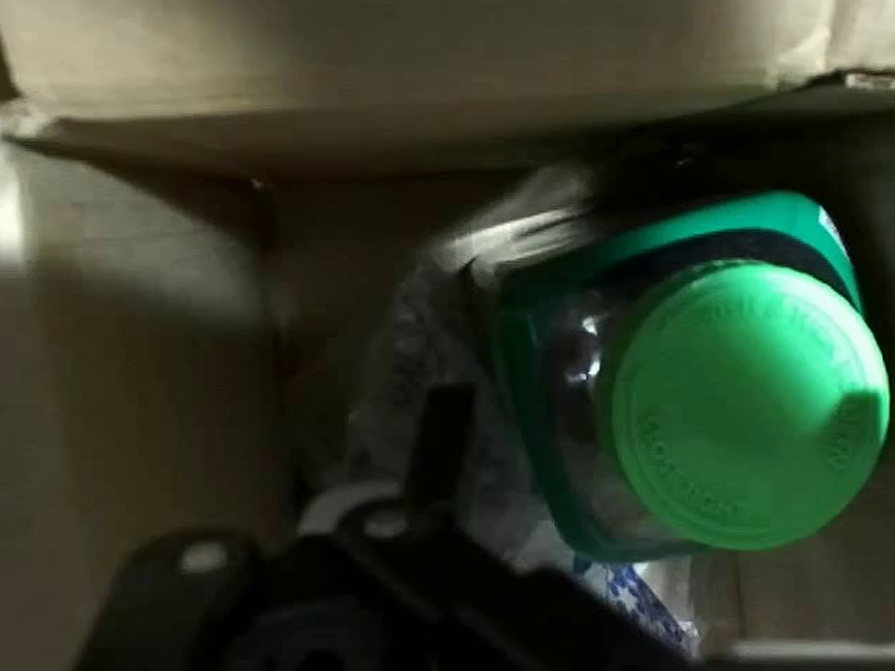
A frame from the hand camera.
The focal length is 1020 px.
Q1. Scanning the photo from its right edge to its left, does the centre come after or before the green-lidded container at column 688, row 357?
A1. after

Q2. Stitching this image onto the right end of a panorama, would the green lid at column 744, row 385 sit nearer the stitch line than the far edge?
A2. no

